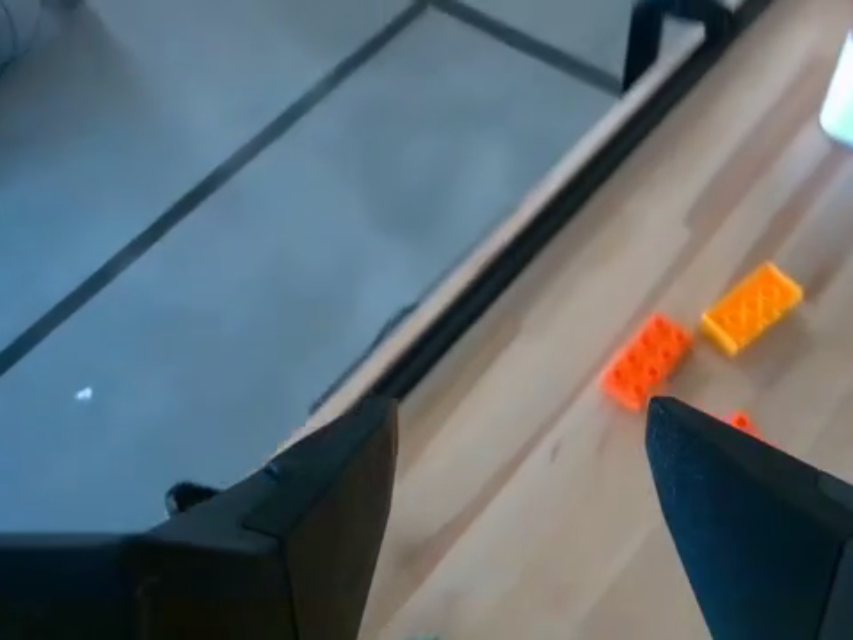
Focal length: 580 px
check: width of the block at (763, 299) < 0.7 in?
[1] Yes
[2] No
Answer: 2
